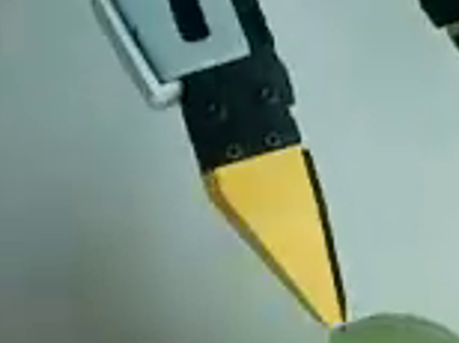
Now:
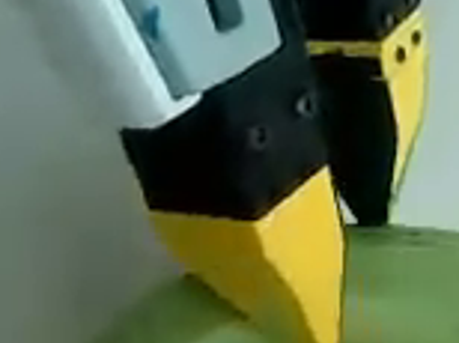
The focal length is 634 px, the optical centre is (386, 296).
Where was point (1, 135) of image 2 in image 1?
[56, 222]
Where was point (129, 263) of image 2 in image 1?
out of view
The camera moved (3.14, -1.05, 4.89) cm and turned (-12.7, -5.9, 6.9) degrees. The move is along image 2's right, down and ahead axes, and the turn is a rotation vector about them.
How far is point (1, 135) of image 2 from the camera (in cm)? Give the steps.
Same point in image 1: (56, 222)
Lens distortion: too large to triangulate
Depth by eye ~ 24.9 cm
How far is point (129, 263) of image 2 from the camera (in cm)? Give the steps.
Same point in image 1: out of view, so can't triangulate
Depth by eye ~ 22.4 cm
